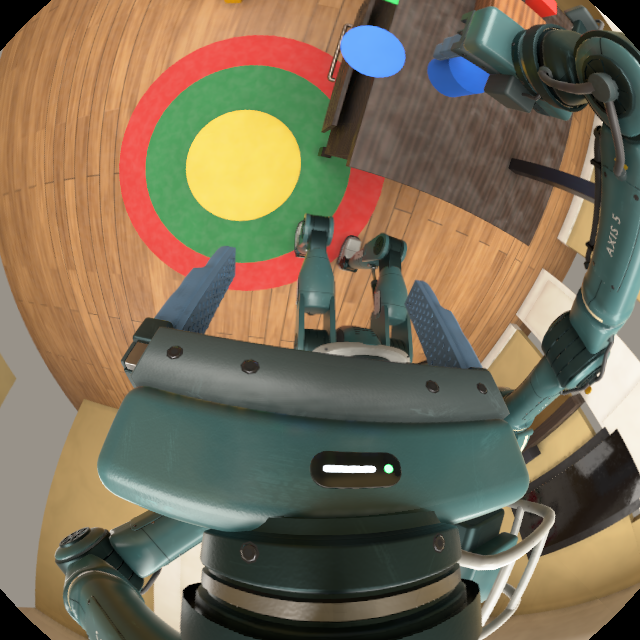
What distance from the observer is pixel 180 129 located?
2.668ft

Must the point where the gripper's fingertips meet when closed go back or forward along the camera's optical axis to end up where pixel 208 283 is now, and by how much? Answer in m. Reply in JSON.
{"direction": "back", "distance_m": 0.045}

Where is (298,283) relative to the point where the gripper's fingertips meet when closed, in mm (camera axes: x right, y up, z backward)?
(-67, 80, -581)

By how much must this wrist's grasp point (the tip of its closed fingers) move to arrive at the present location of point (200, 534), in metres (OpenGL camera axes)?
(-0.129, -0.252, -0.024)

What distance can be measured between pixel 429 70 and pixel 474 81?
0.058 m

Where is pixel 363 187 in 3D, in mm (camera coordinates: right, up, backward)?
(216, 658, -1120)

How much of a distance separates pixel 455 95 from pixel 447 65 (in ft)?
0.168

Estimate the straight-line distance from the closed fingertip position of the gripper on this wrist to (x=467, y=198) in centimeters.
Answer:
47.9

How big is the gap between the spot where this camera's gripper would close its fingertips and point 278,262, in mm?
1234

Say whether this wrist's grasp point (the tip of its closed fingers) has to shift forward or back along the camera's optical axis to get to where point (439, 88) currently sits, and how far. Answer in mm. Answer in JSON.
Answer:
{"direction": "forward", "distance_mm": 35}

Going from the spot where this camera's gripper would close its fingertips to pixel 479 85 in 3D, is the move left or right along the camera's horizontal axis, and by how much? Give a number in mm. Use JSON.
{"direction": "right", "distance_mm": 173}

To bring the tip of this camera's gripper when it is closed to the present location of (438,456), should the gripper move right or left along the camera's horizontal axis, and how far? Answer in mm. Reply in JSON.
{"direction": "right", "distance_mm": 24}

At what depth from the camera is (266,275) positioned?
1369 mm

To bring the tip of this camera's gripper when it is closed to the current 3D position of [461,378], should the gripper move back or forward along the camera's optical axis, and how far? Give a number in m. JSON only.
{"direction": "back", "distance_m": 0.080}

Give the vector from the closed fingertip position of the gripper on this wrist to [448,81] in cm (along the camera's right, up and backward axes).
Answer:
(13.8, 23.6, -1.1)

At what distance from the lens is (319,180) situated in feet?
3.535

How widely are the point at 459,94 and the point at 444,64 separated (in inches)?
1.76

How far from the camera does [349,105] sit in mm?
559

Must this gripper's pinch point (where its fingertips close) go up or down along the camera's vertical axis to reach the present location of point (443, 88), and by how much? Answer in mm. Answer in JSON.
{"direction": "up", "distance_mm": 246}

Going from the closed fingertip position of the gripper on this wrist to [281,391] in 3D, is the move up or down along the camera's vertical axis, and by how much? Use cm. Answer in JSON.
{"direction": "down", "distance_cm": 4.3}
